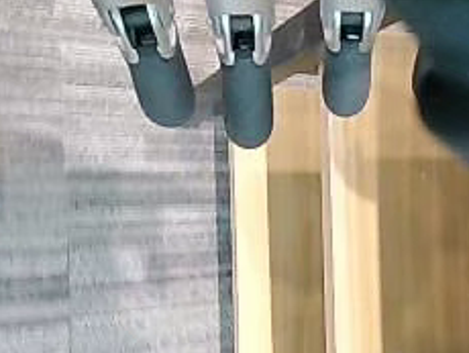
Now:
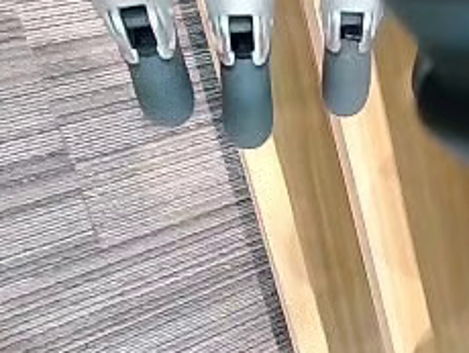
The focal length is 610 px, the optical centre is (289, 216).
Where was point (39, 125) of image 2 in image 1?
[50, 245]
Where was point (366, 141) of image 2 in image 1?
[355, 347]
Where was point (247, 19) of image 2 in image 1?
on the gripper
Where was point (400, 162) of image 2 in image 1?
out of view
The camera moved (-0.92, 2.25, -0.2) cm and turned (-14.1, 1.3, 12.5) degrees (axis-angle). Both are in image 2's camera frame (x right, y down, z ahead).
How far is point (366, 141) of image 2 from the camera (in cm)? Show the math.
In image 1: (355, 347)
Lens distortion: small
Corrected for the turn = (355, 347) rotated by (14.1, -1.3, -12.5) degrees = (350, 181)
Disparity in y = 181 − 141 = 40 px
Pixels from centre = 181 − 216 = -35 px
Depth = (focal length × move down − pixels from centre × move ahead) ÷ disparity = (610 × 2.25 − (-35) × (-0.2)) ÷ 40 = (1372.5 − 7) ÷ 40 = 1365.5 ÷ 40 = 34.1 cm
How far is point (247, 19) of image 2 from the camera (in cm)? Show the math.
In image 1: it moves with the camera, so can't triangulate
Depth ≈ 13.8 cm
